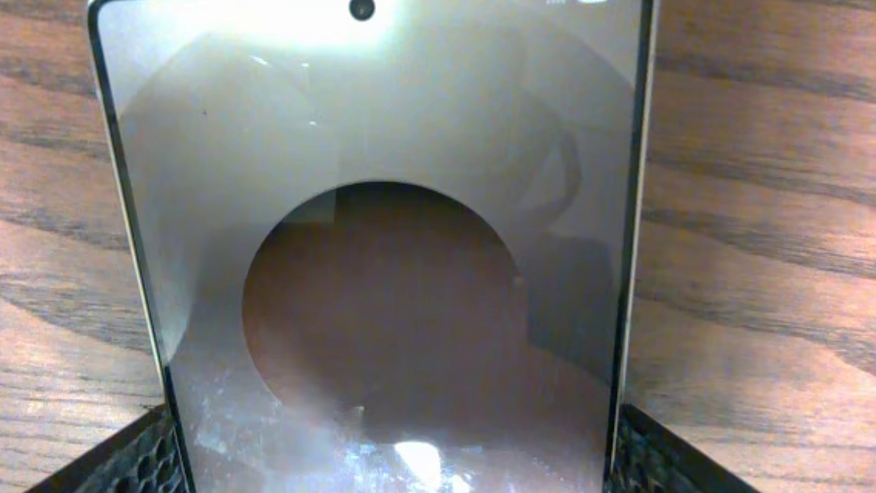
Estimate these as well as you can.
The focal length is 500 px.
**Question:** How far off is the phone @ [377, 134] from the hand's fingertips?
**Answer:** It's 57 mm.

